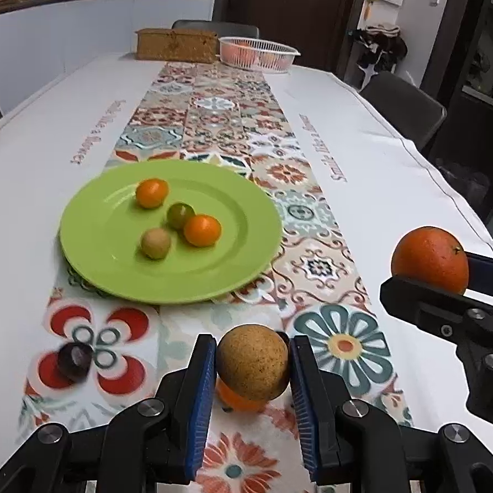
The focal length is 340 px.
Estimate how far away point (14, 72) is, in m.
1.045
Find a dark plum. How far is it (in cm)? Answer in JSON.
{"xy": [74, 359], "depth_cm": 20.0}
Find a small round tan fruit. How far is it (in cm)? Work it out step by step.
Position in the image: (254, 361)
Endpoints: (253, 324), (253, 401)
Span in pixels = 401 − 324 = 77 px
Physical span ≈ 2.6 cm
Distance = focal length × physical span ÷ span in pixels = 340 × 2.6 ÷ 77 = 11.5 cm
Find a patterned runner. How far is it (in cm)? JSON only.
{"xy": [234, 116], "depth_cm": 59.6}
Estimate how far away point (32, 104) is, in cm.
56.8
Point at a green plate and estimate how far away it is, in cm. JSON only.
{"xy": [102, 265], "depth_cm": 27.1}
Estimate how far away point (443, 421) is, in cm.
22.4
